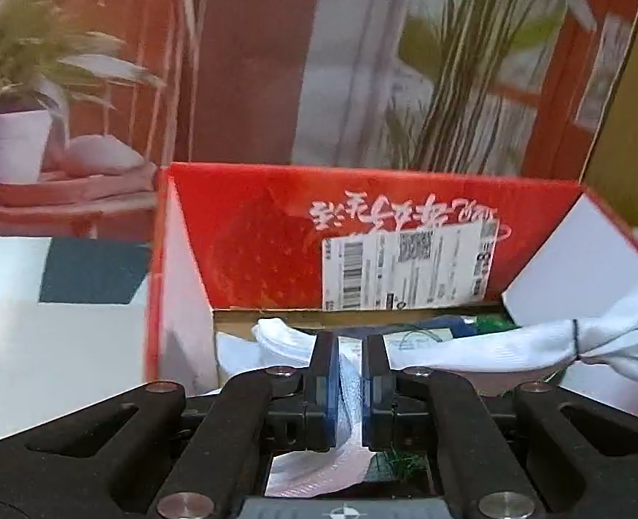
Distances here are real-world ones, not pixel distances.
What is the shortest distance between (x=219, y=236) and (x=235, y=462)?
277 millimetres

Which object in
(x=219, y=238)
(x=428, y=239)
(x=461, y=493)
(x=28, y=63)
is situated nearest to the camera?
(x=461, y=493)

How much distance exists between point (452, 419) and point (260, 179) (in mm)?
254

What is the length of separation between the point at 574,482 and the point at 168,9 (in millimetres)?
495

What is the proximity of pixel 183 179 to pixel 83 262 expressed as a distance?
165 millimetres

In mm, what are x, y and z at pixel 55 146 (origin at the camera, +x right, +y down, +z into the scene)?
(-275, -112, 509)

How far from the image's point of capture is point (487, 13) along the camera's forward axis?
1.650 ft

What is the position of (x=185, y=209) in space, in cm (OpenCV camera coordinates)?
(-8.2, -3.0, 32.5)

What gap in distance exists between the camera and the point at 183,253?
304mm

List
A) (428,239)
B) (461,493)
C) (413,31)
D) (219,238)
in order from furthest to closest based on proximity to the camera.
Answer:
(413,31) > (428,239) > (219,238) > (461,493)

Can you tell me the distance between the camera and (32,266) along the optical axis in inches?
15.92

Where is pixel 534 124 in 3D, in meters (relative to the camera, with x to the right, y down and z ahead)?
(0.257, -0.158, 0.598)

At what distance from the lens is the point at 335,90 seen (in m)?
0.540

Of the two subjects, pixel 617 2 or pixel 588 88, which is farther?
pixel 588 88

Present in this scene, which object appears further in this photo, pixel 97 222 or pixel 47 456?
pixel 97 222

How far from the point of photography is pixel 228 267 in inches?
14.09

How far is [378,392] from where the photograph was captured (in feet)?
0.353

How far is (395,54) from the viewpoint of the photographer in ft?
1.717

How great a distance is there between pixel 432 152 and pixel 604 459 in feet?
1.861

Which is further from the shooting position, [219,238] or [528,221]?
[528,221]

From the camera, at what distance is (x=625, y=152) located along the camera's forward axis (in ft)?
2.068

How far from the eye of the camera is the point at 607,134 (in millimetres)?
629

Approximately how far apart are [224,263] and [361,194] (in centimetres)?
10.0
